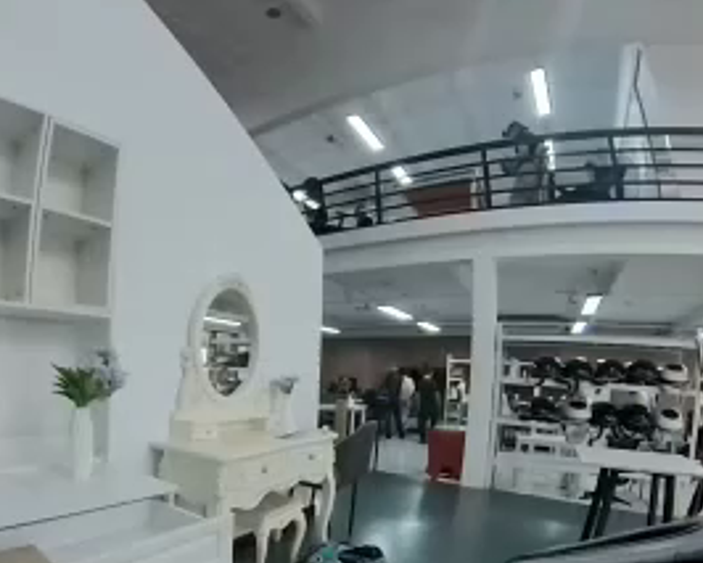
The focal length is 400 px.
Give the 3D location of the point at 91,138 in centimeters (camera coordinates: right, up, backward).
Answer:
(-83.3, 54.1, -119.8)

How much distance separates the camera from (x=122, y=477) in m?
0.919

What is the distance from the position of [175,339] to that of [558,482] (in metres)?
4.094

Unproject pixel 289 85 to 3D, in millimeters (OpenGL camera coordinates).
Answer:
(-710, 2636, -5394)

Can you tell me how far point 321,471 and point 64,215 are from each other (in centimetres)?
170.8

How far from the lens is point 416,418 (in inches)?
206.51

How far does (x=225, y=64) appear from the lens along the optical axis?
5041mm

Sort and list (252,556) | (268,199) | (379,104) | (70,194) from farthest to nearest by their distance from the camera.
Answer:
1. (379,104)
2. (268,199)
3. (252,556)
4. (70,194)

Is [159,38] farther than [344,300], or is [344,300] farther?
[344,300]

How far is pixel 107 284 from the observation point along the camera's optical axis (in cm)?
118.4

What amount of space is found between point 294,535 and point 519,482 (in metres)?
3.135

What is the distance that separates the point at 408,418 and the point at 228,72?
5.147 metres

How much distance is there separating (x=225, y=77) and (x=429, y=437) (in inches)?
205.96

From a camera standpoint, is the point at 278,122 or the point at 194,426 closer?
the point at 194,426

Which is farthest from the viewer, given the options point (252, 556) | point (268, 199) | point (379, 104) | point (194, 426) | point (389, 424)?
point (379, 104)

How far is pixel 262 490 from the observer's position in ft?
4.946

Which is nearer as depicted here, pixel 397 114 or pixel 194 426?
pixel 194 426

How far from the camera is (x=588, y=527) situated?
2.135 metres

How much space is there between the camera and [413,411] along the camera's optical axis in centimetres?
529.2

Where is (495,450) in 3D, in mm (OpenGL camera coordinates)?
(1612, -1698, -4084)

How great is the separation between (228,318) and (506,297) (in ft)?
14.637

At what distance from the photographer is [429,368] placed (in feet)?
18.756

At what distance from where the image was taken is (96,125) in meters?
1.445
